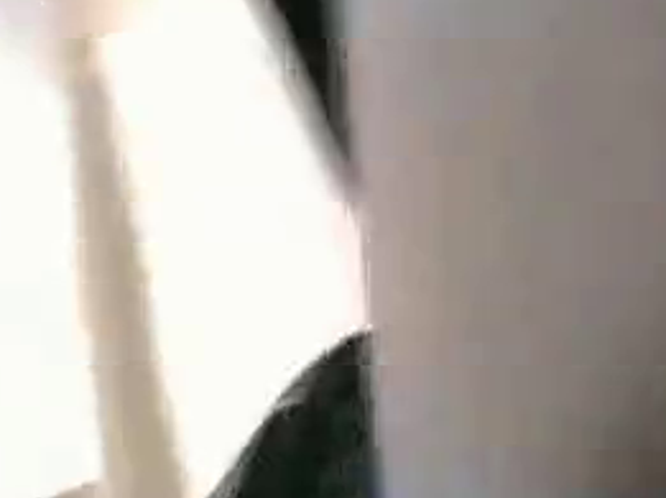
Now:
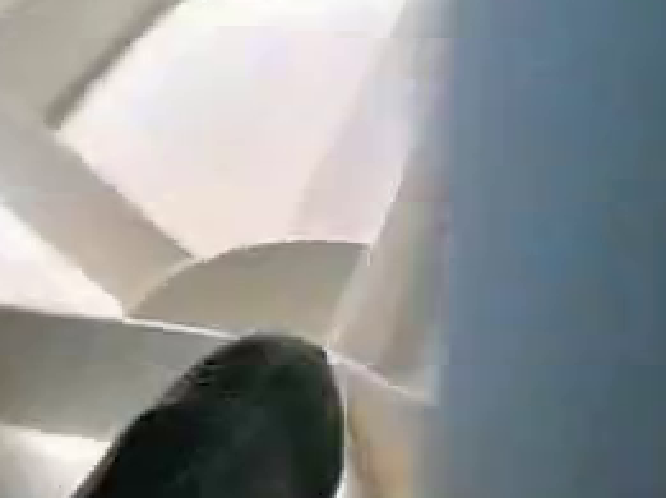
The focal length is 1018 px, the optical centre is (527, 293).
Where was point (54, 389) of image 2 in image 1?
out of view
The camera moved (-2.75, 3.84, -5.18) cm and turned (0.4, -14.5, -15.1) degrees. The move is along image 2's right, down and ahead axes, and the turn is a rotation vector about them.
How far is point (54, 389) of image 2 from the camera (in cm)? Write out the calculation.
Same point in image 1: out of view, so can't triangulate
Estimated depth ≈ 20.2 cm
